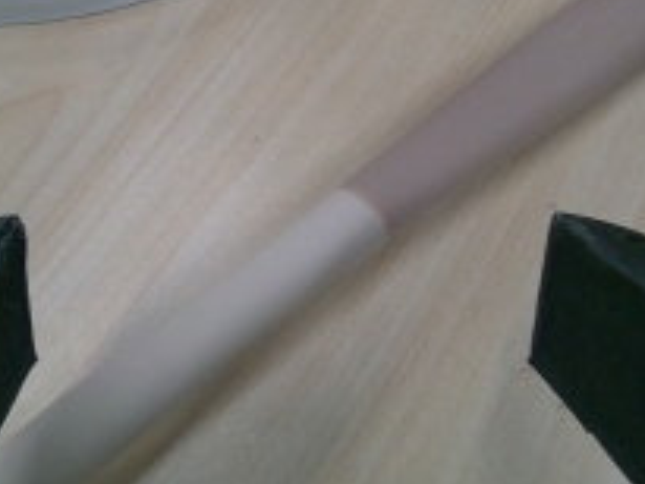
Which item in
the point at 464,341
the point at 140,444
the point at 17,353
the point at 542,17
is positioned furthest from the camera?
the point at 542,17

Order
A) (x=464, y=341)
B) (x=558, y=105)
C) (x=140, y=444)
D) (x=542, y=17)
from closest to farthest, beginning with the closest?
(x=140, y=444), (x=464, y=341), (x=558, y=105), (x=542, y=17)

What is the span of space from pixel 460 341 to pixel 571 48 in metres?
0.079

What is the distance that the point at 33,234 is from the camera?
0.457ft

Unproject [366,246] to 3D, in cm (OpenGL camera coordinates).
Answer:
(0.9, -0.1, -15.0)

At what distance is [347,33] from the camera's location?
18.0 centimetres

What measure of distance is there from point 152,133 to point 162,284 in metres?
0.038

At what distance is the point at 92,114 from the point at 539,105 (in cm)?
10.5

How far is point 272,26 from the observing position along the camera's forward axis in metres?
0.176

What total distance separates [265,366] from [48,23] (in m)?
0.102

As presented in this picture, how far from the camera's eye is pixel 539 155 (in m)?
0.175

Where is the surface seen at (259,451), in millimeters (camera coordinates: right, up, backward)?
(-12, -40, -131)

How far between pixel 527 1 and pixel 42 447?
16.9 cm

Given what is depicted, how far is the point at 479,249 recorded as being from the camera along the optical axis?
0.160 metres

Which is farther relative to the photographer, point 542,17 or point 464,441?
point 542,17

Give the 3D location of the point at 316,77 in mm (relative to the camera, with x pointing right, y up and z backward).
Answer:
(-2, 42, -172)

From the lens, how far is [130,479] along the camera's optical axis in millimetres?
124

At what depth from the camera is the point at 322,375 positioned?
0.140 m

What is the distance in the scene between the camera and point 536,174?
172 mm

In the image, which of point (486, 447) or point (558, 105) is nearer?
point (486, 447)

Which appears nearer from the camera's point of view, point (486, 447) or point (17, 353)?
point (17, 353)

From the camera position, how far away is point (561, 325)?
97 millimetres

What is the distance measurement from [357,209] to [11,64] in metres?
0.090
